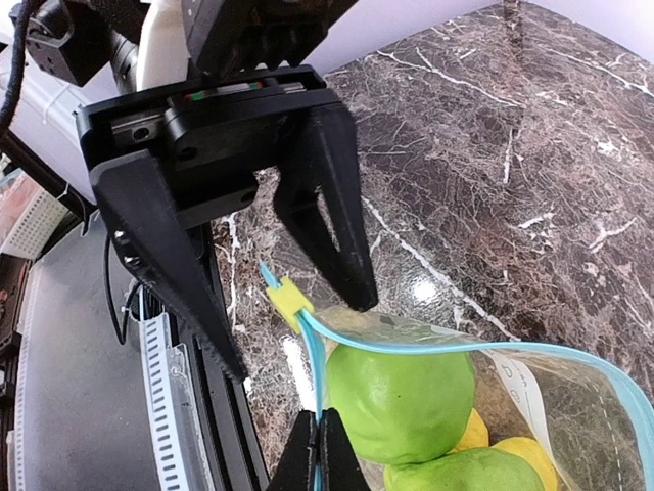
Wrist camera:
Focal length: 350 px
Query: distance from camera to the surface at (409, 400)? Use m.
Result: It's about 0.132m away.
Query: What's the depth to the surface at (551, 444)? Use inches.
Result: Around 7.4in.
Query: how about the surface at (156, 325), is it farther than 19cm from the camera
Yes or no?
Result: yes
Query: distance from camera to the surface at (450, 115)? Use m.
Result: The camera is 0.395m from the surface at (450, 115).
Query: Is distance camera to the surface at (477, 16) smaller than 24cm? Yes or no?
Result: no
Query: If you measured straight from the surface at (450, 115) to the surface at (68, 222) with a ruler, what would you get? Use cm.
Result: That's roughly 77.4cm.
